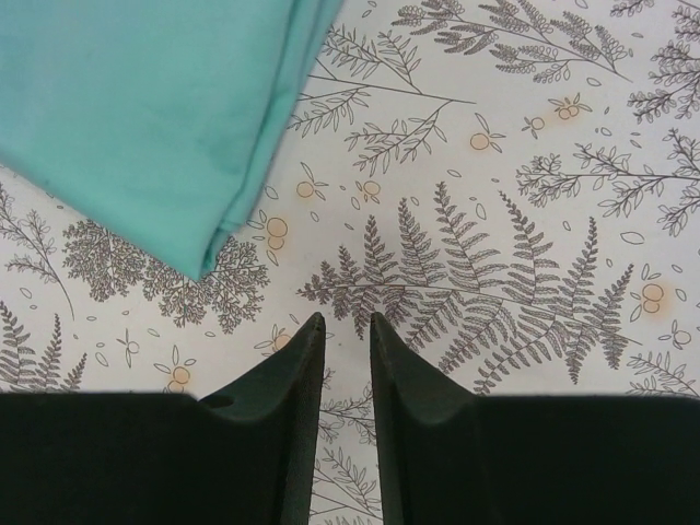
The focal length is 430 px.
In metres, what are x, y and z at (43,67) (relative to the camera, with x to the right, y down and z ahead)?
(-0.148, -0.096, 0.205)

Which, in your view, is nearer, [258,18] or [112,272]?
[258,18]

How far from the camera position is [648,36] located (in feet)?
0.633

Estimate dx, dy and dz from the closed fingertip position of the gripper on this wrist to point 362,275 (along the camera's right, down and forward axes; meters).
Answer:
(0.007, -0.015, 0.066)

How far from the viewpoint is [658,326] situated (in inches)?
7.74

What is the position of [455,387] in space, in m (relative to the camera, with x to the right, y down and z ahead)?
(0.020, 0.023, 0.083)

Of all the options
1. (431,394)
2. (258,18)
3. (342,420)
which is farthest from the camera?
(342,420)

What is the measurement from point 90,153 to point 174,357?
110mm

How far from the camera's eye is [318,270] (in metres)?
0.218

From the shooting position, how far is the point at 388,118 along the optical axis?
211mm

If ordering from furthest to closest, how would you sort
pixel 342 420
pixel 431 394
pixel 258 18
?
1. pixel 342 420
2. pixel 258 18
3. pixel 431 394

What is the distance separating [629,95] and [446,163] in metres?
0.087

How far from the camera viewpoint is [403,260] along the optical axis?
21.2 centimetres

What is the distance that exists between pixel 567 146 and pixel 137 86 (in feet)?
0.668

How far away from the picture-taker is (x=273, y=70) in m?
0.197

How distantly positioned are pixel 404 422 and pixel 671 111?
0.212 m

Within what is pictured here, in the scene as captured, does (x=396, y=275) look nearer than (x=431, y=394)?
No

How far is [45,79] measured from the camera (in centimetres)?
20.4

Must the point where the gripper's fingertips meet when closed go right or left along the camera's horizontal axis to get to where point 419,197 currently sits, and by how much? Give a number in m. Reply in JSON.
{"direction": "right", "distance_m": 0.035}

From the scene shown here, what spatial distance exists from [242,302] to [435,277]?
100 millimetres

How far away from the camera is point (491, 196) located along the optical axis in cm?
20.5

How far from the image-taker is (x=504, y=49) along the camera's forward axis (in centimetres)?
20.2

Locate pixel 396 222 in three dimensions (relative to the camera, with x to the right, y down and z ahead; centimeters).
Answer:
(2.3, -2.2, 21.2)

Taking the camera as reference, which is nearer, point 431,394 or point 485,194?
point 431,394

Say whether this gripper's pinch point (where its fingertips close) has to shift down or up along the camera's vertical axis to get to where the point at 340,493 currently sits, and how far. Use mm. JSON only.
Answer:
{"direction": "down", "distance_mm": 98}

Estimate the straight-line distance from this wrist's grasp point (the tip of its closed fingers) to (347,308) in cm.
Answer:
6.8

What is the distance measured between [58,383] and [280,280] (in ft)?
0.474
